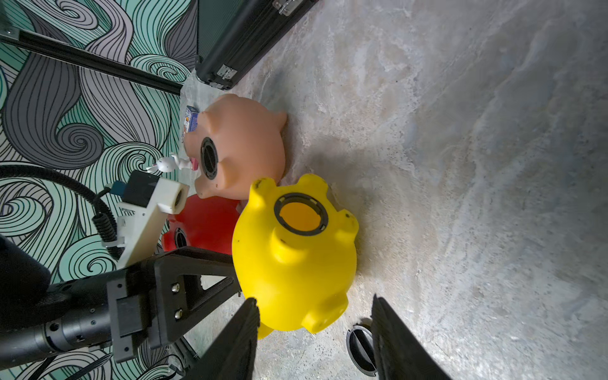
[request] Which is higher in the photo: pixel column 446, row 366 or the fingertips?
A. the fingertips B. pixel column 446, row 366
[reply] A
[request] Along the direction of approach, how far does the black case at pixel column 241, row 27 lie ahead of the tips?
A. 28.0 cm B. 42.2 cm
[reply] A
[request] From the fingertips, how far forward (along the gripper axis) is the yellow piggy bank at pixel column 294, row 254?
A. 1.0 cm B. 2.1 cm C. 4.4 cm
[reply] C
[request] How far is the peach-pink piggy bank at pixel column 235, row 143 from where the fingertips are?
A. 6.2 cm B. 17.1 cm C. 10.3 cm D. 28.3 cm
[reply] B
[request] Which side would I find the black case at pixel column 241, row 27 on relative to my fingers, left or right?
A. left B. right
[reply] A
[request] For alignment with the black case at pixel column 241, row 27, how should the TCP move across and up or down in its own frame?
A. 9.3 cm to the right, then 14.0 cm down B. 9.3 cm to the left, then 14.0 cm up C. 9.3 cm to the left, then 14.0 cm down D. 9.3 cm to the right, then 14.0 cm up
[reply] B
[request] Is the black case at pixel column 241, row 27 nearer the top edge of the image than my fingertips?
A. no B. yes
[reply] B
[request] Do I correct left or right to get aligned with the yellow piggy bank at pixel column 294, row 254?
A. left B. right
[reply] A
